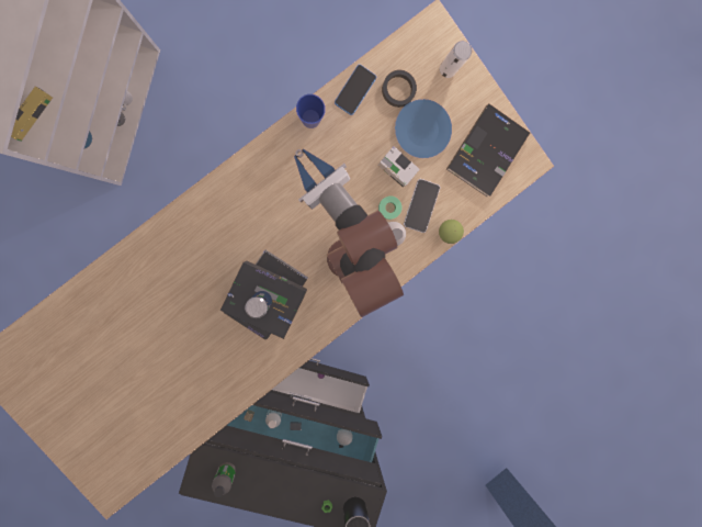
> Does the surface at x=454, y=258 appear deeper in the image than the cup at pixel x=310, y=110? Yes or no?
yes
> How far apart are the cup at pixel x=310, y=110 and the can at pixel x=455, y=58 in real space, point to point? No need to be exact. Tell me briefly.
roughly 0.4 metres
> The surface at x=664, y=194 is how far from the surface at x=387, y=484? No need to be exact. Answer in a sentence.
That's roughly 2.2 metres.
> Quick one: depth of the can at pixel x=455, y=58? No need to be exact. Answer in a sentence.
It's 1.2 metres away.
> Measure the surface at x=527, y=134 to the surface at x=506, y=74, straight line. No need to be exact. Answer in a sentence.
That's roughly 1.2 metres.
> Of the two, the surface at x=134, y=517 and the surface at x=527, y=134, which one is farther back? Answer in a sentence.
It would be the surface at x=134, y=517.
